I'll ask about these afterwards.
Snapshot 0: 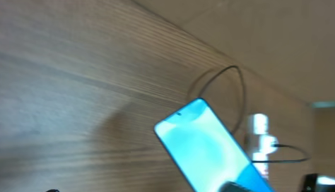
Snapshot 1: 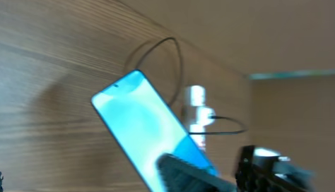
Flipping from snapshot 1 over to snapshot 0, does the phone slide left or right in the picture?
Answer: right
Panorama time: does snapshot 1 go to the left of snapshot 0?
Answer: no
